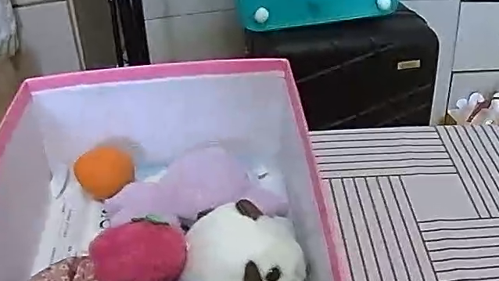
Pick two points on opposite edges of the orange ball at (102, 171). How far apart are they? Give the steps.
Actual span ≈ 4.3 cm
Endpoints: (82, 187), (127, 152)
Apparent span = √((127 - 82)² + (187 - 152)²) = 57 px
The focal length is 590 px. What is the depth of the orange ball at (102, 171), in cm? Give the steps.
Distance = focal length × actual span / apparent span = 590 × 4.3 / 57 = 44.5 cm
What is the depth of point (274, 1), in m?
0.963
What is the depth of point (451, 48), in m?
1.274
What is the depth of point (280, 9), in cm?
97.6
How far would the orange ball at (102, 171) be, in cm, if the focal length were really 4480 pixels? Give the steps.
Distance = focal length × actual span / apparent span = 4480 × 4.3 / 57 = 338.0 cm
